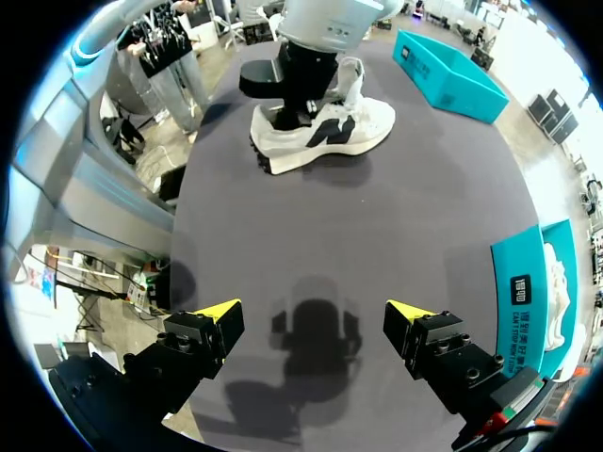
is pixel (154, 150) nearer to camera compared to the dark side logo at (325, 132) no
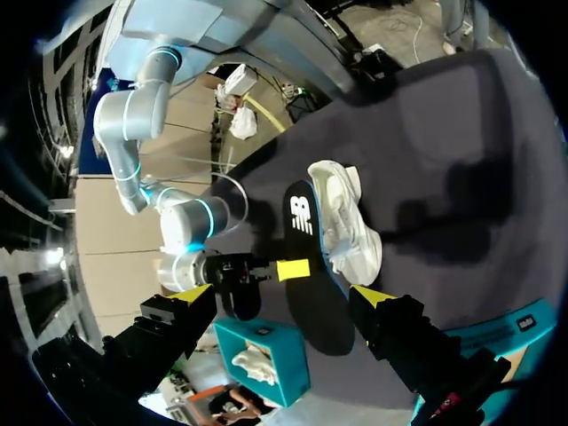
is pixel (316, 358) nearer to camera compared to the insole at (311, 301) no
